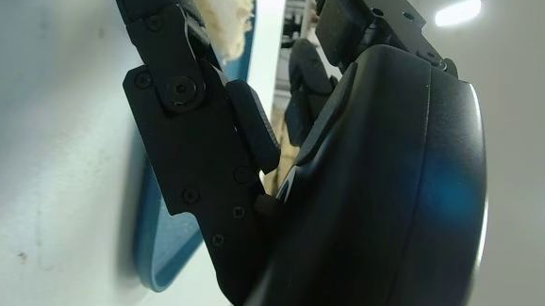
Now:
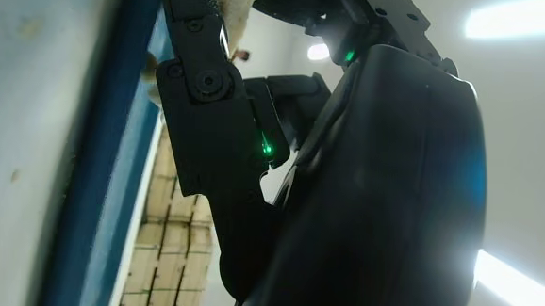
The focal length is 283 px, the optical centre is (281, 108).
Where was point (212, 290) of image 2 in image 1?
hidden
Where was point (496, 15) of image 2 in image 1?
out of view
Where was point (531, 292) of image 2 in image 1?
out of view
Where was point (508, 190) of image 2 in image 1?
out of view
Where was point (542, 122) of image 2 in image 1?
out of view
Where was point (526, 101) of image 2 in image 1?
out of view
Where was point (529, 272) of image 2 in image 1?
out of view
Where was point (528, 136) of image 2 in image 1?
out of view
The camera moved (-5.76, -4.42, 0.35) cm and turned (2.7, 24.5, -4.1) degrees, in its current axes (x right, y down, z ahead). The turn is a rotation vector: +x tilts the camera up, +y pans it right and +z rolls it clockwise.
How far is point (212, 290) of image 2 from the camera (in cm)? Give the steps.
Match in image 1: hidden, so can't triangulate
Depth ≈ 303.0 cm
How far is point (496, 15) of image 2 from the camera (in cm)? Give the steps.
Match in image 1: out of view, so can't triangulate
Depth ≈ 214.8 cm
